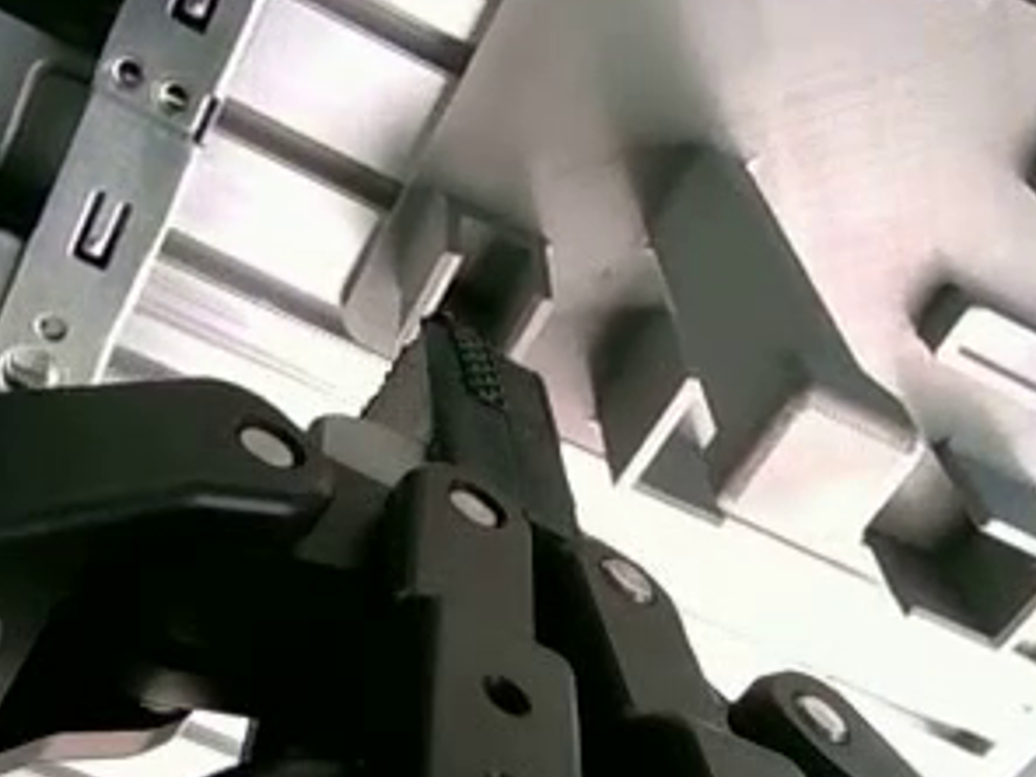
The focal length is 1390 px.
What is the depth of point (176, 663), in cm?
11.2
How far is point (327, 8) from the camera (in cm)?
34.5
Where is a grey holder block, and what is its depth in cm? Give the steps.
Location: (981, 579)
Edge pixels: (913, 613), (1030, 484)
Size in the image = sqrt((1030 - 913)**2 + (613 - 484)**2) = 174 px
True size ~ 5.0 cm
Depth = focal length * true size / size in the image = 1390 * 5.0 / 174 = 39.9 cm
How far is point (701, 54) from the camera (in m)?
0.342
